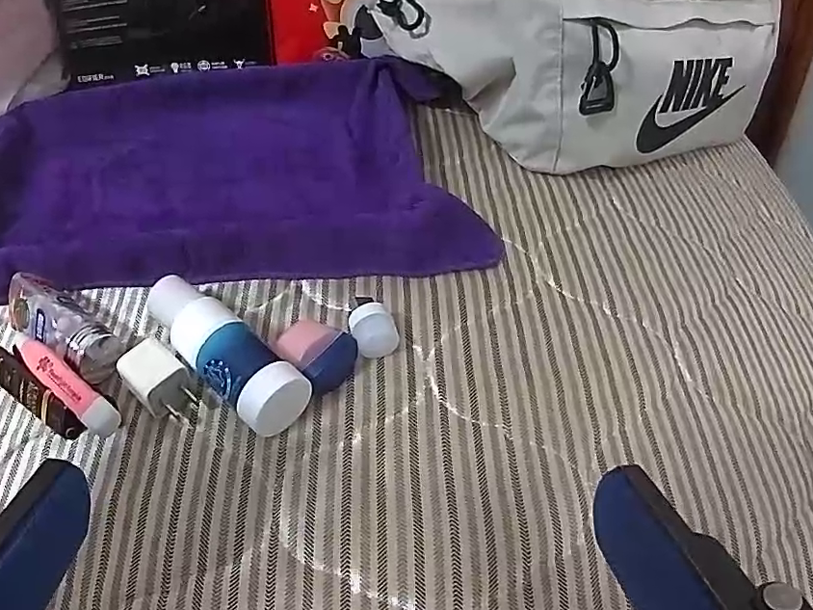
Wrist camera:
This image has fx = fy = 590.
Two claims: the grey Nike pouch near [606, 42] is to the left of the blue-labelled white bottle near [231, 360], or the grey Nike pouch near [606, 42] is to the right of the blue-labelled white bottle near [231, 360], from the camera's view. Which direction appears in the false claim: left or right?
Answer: Left.
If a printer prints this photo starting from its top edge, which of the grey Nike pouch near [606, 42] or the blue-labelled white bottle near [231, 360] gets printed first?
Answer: The grey Nike pouch.
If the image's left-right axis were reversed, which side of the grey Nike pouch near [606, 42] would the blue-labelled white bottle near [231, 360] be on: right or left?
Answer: Right.
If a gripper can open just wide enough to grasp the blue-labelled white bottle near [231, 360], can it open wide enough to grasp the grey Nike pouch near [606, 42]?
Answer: No.
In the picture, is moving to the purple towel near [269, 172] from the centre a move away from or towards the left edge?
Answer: Towards.
